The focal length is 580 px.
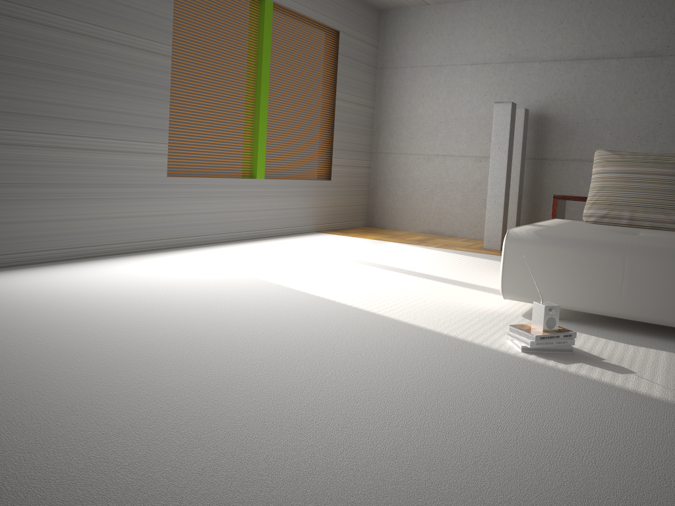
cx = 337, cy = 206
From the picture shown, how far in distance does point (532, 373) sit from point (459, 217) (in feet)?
17.9

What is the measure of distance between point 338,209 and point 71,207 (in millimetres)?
3971

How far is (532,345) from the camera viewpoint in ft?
9.13

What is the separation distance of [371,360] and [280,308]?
96 centimetres

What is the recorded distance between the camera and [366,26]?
26.6 ft

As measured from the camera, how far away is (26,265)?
4219 mm

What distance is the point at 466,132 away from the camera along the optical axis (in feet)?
25.6

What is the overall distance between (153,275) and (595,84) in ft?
18.3

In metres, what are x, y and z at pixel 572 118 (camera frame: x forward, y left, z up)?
(7.10, -2.86, 1.07)

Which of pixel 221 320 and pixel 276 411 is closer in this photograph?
pixel 276 411

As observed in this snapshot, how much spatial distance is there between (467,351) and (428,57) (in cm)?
598

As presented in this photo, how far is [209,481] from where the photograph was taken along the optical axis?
5.00ft

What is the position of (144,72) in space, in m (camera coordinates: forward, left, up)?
(4.96, 1.64, 1.14)

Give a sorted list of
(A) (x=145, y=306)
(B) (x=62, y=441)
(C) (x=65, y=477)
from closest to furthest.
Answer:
(C) (x=65, y=477)
(B) (x=62, y=441)
(A) (x=145, y=306)

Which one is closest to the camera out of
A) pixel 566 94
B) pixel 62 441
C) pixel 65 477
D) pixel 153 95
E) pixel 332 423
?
pixel 65 477

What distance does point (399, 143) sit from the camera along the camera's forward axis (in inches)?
328

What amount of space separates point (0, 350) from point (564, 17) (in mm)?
6922

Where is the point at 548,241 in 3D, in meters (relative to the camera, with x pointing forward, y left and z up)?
(3.46, -1.25, -0.21)

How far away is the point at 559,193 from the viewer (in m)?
7.20

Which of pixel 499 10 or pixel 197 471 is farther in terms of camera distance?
pixel 499 10

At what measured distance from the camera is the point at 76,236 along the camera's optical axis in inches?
179

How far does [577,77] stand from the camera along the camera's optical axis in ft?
23.2

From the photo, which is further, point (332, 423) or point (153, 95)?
point (153, 95)
